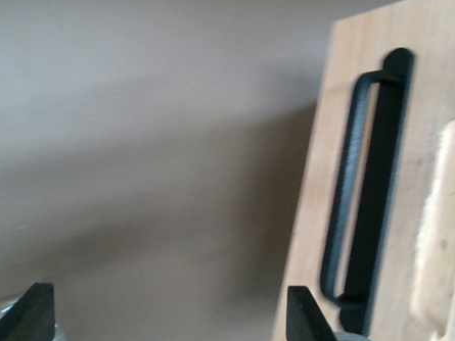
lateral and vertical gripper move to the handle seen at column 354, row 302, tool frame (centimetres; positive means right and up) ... 11, -5
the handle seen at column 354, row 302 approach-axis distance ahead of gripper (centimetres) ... 6
